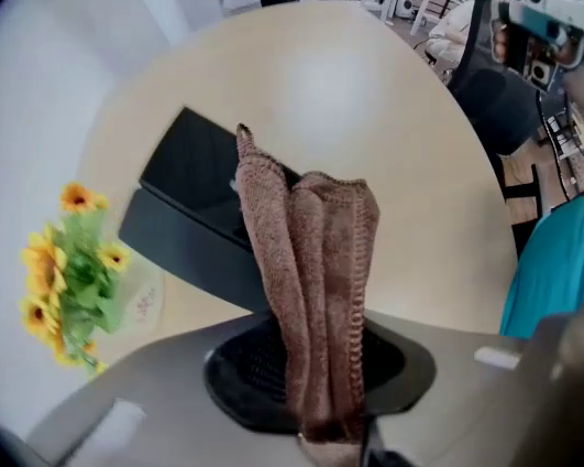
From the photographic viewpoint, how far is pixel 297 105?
0.196m

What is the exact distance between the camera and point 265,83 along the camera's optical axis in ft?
0.668

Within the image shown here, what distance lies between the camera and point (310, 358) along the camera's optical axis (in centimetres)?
6.6

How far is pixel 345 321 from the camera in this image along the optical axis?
6.7 cm

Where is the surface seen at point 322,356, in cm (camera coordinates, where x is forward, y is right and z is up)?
(6.6, 1.3, -5.7)

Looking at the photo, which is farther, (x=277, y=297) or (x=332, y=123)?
(x=332, y=123)

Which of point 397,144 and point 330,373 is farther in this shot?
point 397,144

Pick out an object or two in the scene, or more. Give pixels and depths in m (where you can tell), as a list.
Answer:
- desk phone (186,196)
- folded brown cloth (313,268): 0.073 m

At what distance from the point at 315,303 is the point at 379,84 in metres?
0.327

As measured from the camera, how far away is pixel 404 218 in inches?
6.87

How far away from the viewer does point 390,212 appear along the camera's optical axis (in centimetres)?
17.6

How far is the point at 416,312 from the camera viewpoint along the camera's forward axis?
0.544ft

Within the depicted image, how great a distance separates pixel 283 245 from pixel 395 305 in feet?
0.582

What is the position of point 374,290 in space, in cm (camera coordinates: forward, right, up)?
(17.3, 9.4, -6.6)

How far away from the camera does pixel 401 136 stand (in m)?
0.183

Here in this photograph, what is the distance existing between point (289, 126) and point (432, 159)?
208mm

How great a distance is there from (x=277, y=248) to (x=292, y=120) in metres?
0.195
